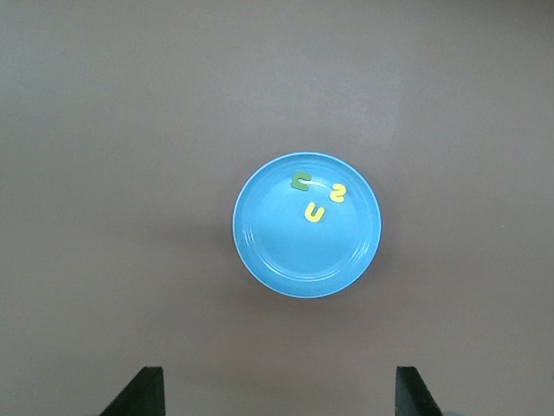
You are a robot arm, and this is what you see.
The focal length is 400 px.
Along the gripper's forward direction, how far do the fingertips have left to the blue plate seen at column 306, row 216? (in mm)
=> Approximately 382 mm.
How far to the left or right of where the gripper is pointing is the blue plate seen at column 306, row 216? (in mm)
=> It comes to 10 mm to the right.
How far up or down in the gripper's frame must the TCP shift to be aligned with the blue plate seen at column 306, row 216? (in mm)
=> Move the gripper 43 mm up.
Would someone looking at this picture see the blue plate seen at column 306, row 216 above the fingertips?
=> Yes.
